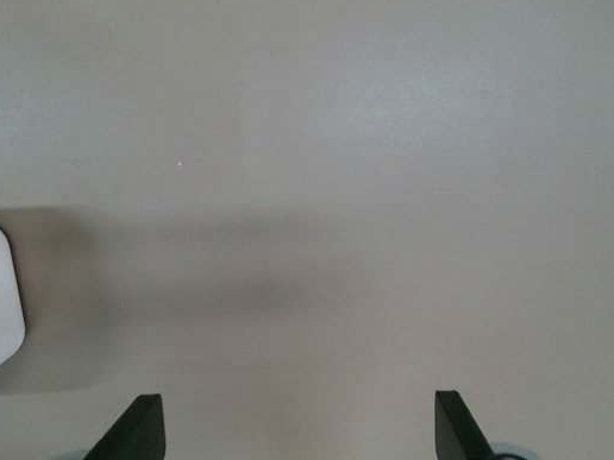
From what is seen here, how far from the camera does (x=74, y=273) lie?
62.8 cm

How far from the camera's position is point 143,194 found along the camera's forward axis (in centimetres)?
60.4

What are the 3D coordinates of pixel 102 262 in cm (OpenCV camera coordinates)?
(-27.0, 4.3, 62.3)

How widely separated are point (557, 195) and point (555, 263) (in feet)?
0.292

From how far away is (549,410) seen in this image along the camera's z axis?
0.620 m

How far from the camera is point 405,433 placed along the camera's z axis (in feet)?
2.097

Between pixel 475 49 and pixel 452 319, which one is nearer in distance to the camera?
pixel 475 49

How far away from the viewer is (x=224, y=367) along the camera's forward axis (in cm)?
63.9

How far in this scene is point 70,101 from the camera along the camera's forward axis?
0.589 metres

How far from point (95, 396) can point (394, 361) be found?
1.384ft

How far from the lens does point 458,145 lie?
568mm

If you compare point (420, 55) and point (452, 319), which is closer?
point (420, 55)

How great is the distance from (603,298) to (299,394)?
0.430m

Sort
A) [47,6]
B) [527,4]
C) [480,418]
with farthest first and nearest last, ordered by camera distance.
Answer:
[480,418] > [47,6] > [527,4]

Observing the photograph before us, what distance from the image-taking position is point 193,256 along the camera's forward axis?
614 mm

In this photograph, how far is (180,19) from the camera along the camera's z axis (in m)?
0.564

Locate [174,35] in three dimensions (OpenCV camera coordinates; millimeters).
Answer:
(-161, -237, 568)

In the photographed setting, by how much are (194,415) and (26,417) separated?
0.242m

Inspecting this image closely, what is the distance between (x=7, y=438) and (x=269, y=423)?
1.248ft

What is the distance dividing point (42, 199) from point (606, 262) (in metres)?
0.741

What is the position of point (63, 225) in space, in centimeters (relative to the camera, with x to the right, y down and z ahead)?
(-31.9, -0.6, 61.8)

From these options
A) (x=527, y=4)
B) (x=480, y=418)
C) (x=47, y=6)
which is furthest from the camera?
(x=480, y=418)
